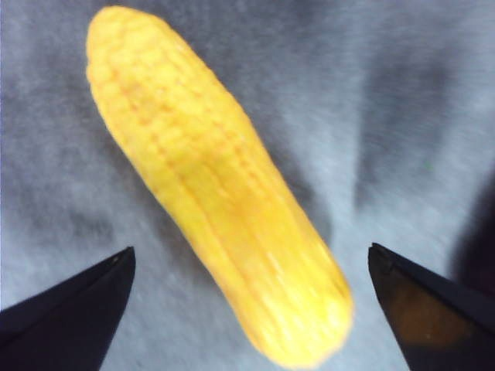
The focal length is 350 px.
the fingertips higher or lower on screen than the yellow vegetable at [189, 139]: lower
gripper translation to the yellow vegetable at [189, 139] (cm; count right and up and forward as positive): [-1.9, 4.8, -1.1]
